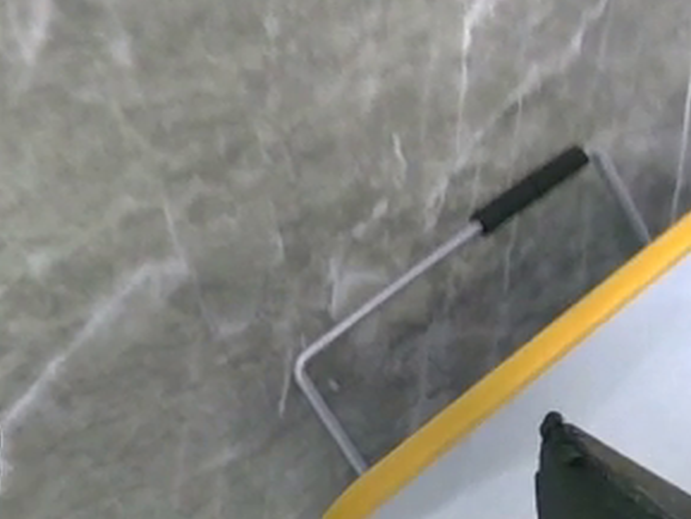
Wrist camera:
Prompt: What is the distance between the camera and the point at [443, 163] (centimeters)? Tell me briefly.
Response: About 35.6 centimetres from the camera.

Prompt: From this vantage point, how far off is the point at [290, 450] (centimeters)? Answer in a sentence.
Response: It's roughly 33.1 centimetres from the lens.

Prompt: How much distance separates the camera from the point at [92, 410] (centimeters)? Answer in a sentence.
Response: The depth is 30.5 centimetres.

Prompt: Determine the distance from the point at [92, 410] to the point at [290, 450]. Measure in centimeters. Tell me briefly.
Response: Close to 7.2 centimetres.

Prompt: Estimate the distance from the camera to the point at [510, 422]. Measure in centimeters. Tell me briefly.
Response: 19.4 centimetres.

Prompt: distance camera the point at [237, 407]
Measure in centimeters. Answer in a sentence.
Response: That's 32.4 centimetres.

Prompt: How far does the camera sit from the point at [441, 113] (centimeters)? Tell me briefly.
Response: About 35.5 centimetres from the camera.

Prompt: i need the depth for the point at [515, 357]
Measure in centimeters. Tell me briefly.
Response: About 18.8 centimetres.

